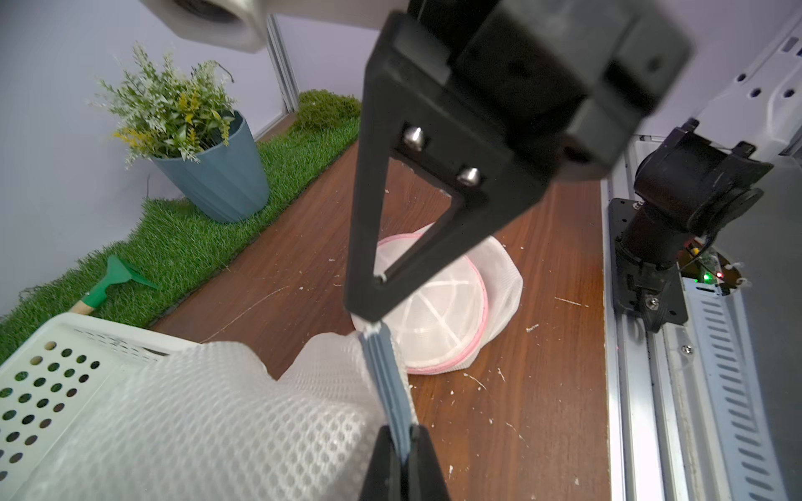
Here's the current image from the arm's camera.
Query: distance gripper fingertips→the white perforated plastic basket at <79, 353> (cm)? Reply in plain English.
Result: Roughly 39.9 centimetres.
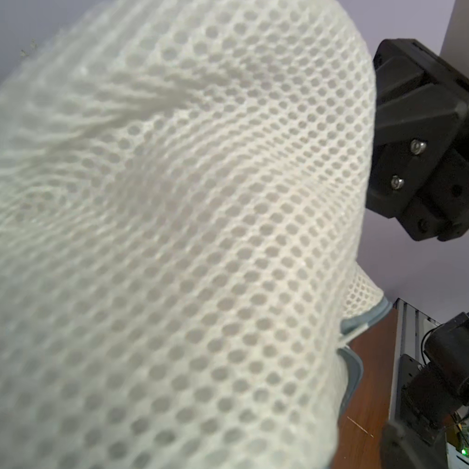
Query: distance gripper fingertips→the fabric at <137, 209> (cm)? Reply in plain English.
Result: Roughly 7.1 centimetres.
